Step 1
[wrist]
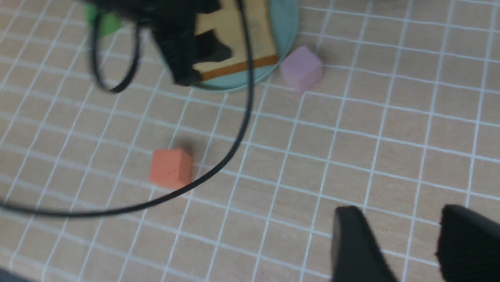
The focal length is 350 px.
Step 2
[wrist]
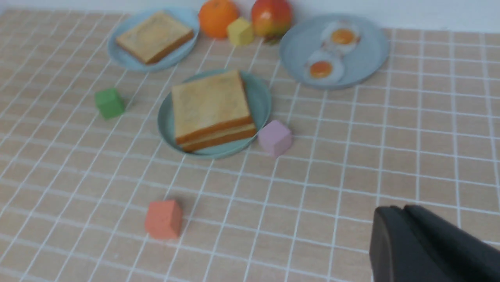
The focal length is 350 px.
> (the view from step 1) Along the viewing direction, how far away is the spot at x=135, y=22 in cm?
29.1 centimeters
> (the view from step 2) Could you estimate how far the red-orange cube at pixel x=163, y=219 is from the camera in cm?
45.6 centimeters
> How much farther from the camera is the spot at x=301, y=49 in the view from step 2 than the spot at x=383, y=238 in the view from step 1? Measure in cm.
29.3 centimeters
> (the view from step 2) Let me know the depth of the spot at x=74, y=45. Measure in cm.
78.8 centimeters
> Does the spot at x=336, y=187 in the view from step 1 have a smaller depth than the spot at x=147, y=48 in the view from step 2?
yes
